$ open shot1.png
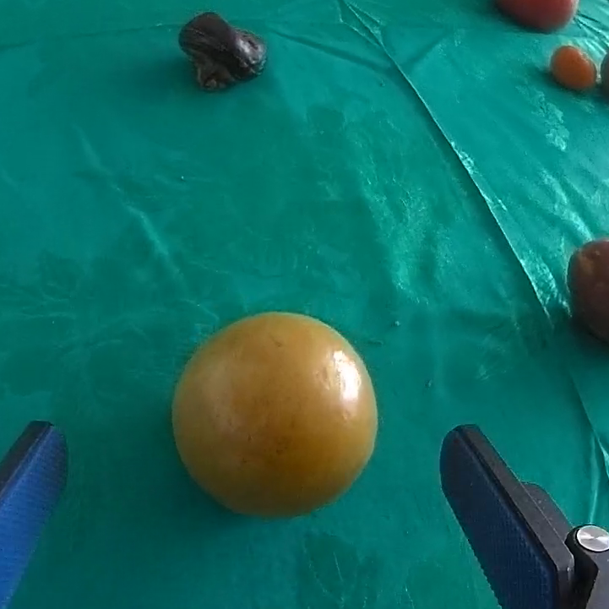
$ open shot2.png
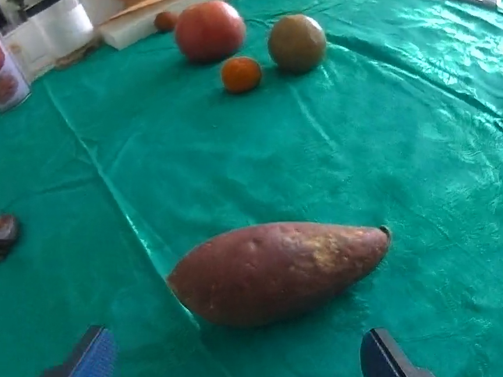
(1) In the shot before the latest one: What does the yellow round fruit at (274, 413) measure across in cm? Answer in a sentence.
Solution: The true width of the yellow round fruit at (274, 413) is 5 cm.
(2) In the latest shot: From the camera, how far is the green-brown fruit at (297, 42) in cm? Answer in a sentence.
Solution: In camera coordinates, the green-brown fruit at (297, 42) has a depth of 25 cm.
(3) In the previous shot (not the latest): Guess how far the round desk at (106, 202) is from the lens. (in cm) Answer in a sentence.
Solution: The image puts the round desk at (106, 202) at a depth of 18 cm.
